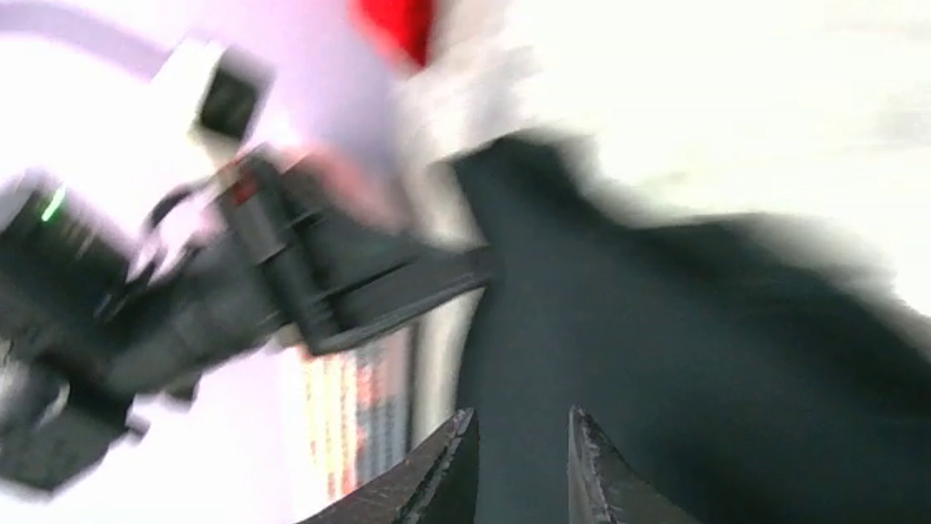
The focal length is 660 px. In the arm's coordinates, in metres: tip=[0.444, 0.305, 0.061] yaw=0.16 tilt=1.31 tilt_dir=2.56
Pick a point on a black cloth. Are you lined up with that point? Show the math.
Black cloth: pixel (715, 365)
Going straight down, the gripper lands at: (694, 408)
Gap right in the image ~ 0.008 m
Gap up in the image ~ 0.012 m
Image right, in the arm's axes = (cos(yaw), sin(yaw)) = (cos(0.16), sin(0.16)) = (0.987, 0.159)
Image up, in the arm's axes = (-sin(yaw), cos(yaw)) = (-0.159, 0.987)
Move = gap right * image right + gap up * image up = 0.008 * (0.987, 0.159) + 0.012 * (-0.159, 0.987) = (0.006, 0.013) m
Target = tip + move = (0.444, 0.305) + (0.006, 0.013) = (0.450, 0.318) m
Distance to move = sqrt(0.006**2 + 0.013**2) = 0.014 m
Lined up (within 0.02 m)? 0.014 < 0.02, so yes
